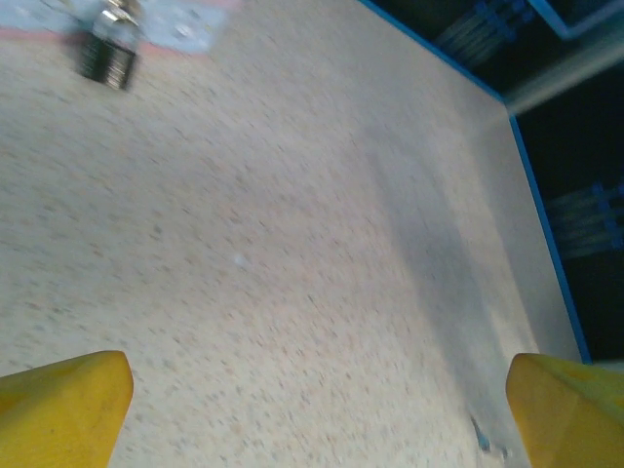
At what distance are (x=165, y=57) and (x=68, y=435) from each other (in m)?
0.315

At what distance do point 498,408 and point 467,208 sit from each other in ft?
0.886

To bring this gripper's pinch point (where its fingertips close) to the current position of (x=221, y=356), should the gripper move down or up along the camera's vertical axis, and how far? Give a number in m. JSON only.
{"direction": "down", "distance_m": 0.051}

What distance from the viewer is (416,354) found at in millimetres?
389

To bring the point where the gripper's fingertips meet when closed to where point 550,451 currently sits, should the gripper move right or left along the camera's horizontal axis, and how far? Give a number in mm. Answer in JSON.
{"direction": "right", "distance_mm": 48}

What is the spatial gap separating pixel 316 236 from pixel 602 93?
29.25 inches

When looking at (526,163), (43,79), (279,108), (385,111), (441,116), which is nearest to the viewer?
(43,79)

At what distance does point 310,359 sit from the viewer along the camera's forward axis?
1.011ft

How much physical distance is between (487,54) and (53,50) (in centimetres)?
75.4

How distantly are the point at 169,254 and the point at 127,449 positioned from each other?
4.70 inches

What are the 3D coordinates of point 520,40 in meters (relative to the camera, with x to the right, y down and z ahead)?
(0.399, -0.370, 0.720)

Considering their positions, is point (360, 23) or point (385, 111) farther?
point (360, 23)

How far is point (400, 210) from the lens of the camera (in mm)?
452

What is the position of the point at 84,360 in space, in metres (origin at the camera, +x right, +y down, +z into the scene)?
(-0.050, 0.028, 0.083)

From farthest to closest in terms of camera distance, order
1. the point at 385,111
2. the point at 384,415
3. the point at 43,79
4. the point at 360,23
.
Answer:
1. the point at 360,23
2. the point at 385,111
3. the point at 384,415
4. the point at 43,79

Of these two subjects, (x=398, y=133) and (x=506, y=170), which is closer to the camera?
(x=398, y=133)

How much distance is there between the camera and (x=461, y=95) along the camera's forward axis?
68.7 centimetres

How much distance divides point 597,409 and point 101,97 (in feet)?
1.031

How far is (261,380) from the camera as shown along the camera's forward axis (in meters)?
0.277

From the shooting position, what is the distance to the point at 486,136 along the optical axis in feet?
2.292

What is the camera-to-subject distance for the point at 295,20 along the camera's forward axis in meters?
0.445

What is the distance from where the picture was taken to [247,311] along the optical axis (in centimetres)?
28.7

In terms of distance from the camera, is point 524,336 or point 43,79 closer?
point 43,79

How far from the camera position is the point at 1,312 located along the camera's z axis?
0.199 m

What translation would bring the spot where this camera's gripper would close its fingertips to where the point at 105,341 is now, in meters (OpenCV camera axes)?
(-0.124, 0.030, 0.131)

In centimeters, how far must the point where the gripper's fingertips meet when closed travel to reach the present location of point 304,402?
22.1

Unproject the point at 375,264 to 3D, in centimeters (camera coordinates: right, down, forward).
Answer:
(6.6, 3.2, 39.4)
